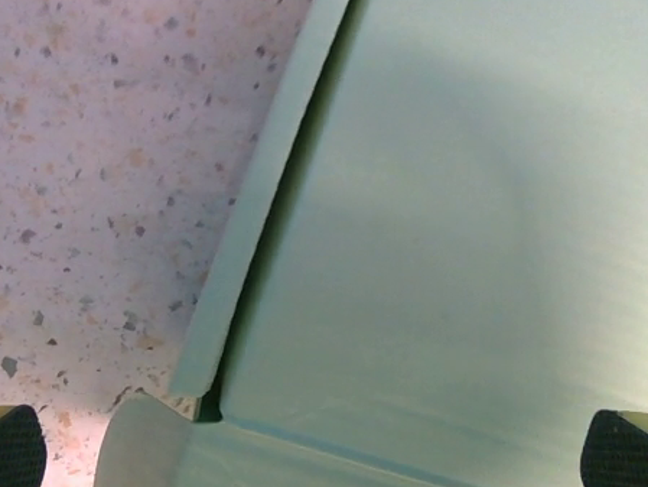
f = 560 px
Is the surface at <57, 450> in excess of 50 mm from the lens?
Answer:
yes
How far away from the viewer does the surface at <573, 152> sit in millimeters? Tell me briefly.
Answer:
The depth of the surface at <573, 152> is 109 mm.
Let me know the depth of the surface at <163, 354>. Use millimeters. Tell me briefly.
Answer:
The distance from the camera to the surface at <163, 354> is 129 mm.
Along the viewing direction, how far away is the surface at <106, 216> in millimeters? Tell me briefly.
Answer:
The surface at <106, 216> lies at roughly 126 mm from the camera.
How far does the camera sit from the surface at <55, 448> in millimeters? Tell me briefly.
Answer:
The depth of the surface at <55, 448> is 123 mm.
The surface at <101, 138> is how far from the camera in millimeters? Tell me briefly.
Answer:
The surface at <101, 138> lies at roughly 125 mm from the camera.
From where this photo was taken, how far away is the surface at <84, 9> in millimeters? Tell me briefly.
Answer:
Seen from the camera, the surface at <84, 9> lies at a depth of 124 mm.
